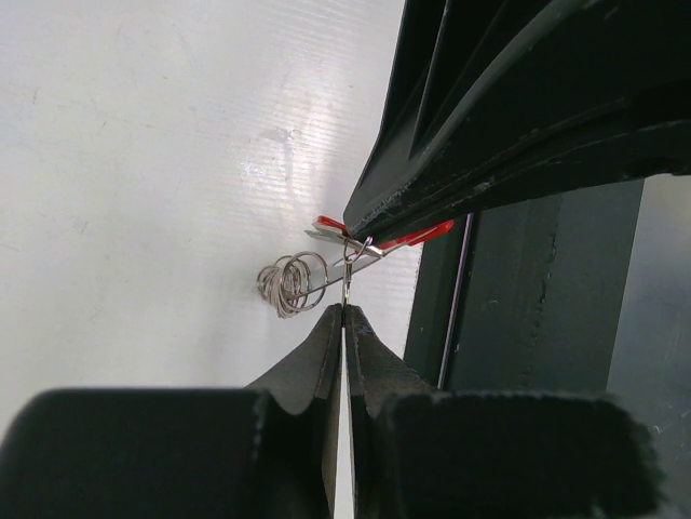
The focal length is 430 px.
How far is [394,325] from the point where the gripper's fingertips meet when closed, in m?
0.163

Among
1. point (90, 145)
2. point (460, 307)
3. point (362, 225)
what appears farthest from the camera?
point (460, 307)

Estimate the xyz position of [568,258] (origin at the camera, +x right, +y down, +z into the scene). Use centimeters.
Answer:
(16.8, -0.6, 32.0)

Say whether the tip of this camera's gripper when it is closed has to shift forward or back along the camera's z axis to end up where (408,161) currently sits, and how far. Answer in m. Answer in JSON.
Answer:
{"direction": "back", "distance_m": 0.047}

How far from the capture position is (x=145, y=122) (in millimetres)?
274

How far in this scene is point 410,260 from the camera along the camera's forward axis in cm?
30.7

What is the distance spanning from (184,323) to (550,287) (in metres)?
0.266

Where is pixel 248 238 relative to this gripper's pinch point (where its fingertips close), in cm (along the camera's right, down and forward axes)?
(-6.5, -3.6, 13.8)

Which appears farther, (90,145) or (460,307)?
(460,307)

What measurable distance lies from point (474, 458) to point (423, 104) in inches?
3.34

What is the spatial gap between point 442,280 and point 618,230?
0.480ft

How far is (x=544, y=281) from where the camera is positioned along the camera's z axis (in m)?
0.318

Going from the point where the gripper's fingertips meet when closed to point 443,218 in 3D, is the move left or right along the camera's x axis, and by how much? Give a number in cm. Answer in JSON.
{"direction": "right", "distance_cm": 2.6}

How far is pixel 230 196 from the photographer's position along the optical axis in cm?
28.4

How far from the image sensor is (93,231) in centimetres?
27.2

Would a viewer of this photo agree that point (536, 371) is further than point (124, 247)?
Yes

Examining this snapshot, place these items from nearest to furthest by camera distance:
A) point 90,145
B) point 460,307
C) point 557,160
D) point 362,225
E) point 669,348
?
1. point 557,160
2. point 362,225
3. point 90,145
4. point 460,307
5. point 669,348

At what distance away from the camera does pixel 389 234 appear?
0.408 feet

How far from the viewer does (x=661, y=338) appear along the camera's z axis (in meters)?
0.336

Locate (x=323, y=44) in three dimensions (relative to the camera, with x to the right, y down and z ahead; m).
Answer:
(-0.017, -0.152, 0.289)

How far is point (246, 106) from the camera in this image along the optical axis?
284 mm

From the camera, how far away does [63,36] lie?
0.868 feet

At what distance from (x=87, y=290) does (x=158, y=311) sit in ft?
0.150

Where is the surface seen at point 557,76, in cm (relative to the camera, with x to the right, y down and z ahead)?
(3.1, -2.8, 6.3)

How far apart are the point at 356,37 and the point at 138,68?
14.7 cm

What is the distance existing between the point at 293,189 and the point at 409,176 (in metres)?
0.201
